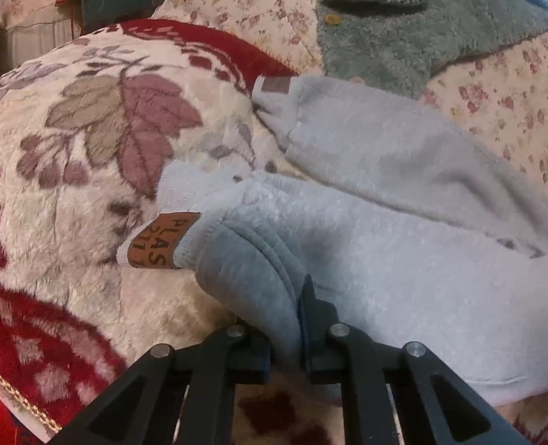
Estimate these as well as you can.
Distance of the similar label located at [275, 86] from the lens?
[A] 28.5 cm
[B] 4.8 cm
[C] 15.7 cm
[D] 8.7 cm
[A]
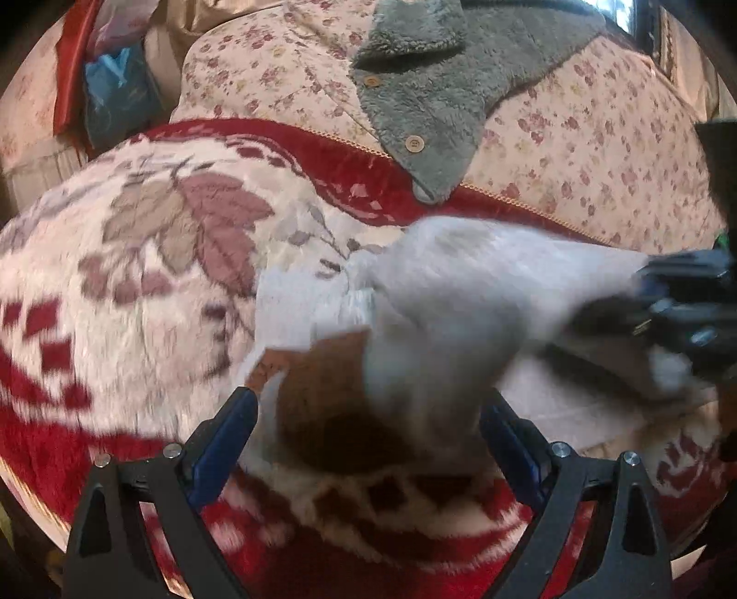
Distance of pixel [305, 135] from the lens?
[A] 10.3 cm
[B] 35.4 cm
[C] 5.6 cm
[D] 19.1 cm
[B]
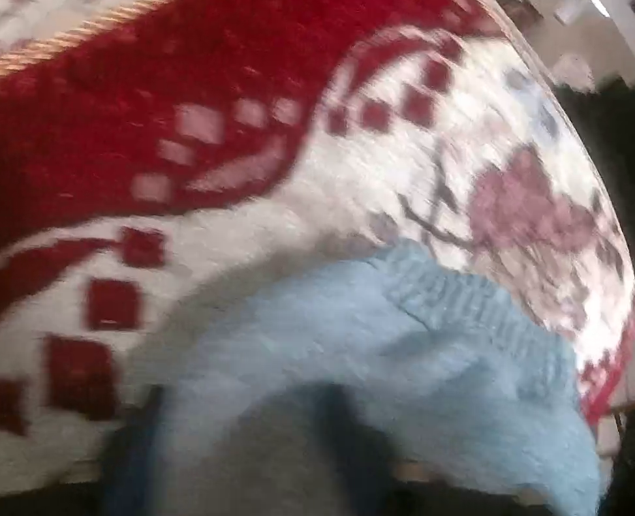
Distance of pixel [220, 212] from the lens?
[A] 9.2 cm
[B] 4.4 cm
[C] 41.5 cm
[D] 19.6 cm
[D]
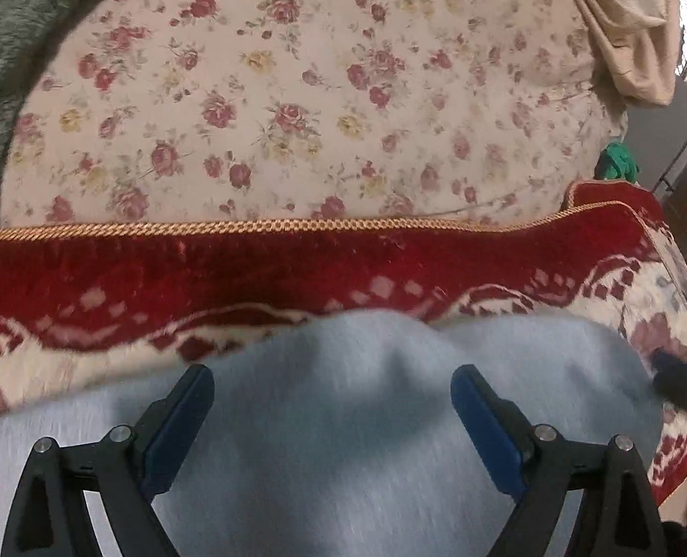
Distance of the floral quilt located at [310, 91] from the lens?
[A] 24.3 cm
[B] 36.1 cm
[A]
